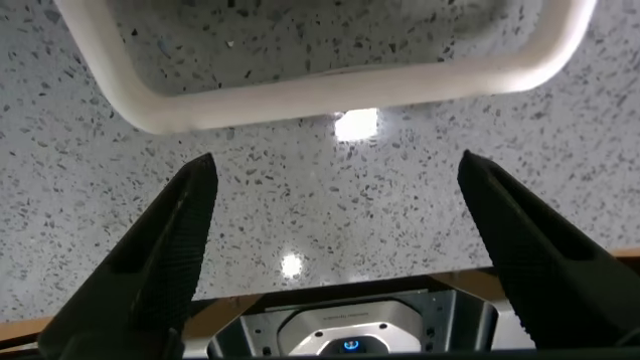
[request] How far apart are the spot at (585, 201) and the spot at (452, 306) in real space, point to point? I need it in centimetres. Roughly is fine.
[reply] ~17 centimeters
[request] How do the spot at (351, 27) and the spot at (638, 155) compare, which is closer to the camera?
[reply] The spot at (351, 27) is nearer.
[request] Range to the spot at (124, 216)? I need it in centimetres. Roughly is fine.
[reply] Maybe 17 centimeters.
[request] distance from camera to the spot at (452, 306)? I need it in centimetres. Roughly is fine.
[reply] It's roughly 32 centimeters from the lens.
